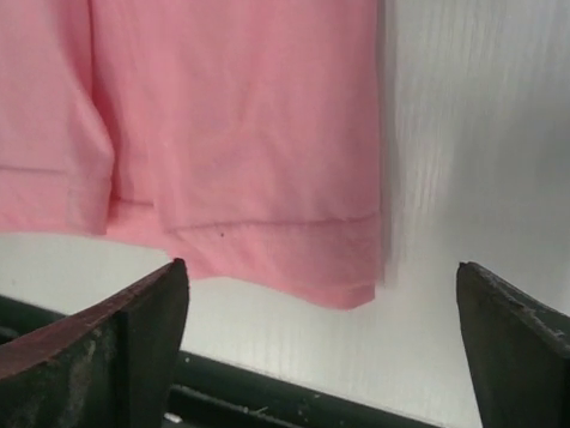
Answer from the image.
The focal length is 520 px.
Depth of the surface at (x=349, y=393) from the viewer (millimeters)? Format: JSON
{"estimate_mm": 212}
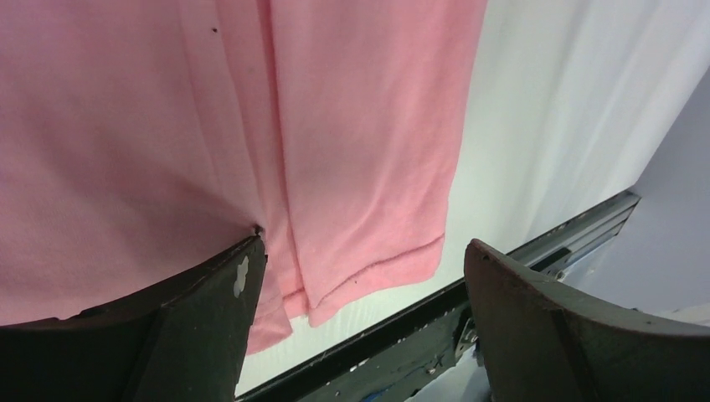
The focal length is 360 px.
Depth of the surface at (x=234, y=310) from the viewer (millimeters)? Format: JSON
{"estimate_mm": 117}
